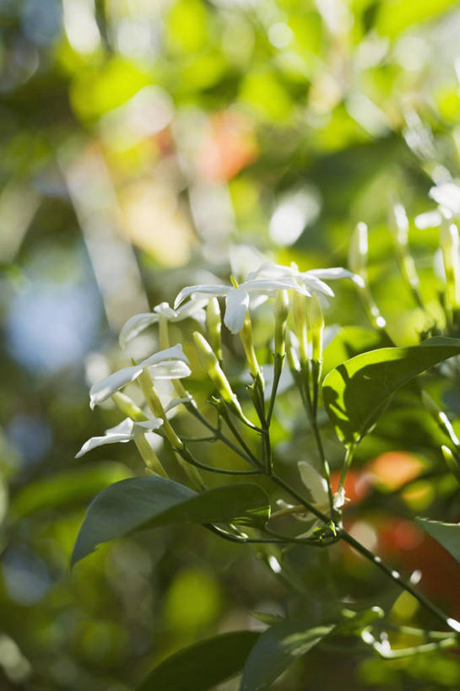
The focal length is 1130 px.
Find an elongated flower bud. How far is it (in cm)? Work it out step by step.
Pixel: (403, 248)
Endpoints: (394, 203), (419, 305)
Size in pixels = sqrt((419 - 394)^2 + (305 - 203)^2) = 105 px
True size: about 3.3 cm
Distance from the camera = focal length * true size / size in pixels = 1130 * 3.3 / 105 = 35.5 cm
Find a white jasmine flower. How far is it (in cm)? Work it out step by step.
Pixel: (240, 296)
Endpoints: (174, 305), (304, 288)
Size in pixels = sqrt((304 - 174)^2 + (305 - 288)^2) = 131 px
True size: about 3.3 cm
Distance from the camera = focal length * true size / size in pixels = 1130 * 3.3 / 131 = 28.5 cm
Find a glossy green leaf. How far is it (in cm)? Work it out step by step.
Pixel: (165, 510)
Endpoints: (85, 518), (267, 498)
Size in pixels = sqrt((267 - 85)^2 + (518 - 498)^2) = 183 px
True size: about 4.3 cm
Distance from the camera = focal length * true size / size in pixels = 1130 * 4.3 / 183 = 26.6 cm
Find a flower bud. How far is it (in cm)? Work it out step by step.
Pixel: (215, 371)
Endpoints: (193, 332), (239, 414)
Size in pixels = sqrt((239 - 193)^2 + (414 - 332)^2) = 94 px
True size: about 2.5 cm
Distance from the camera = focal length * true size / size in pixels = 1130 * 2.5 / 94 = 30.1 cm
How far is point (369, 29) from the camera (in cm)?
48.7
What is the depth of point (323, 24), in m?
0.502
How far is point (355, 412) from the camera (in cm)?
29.4
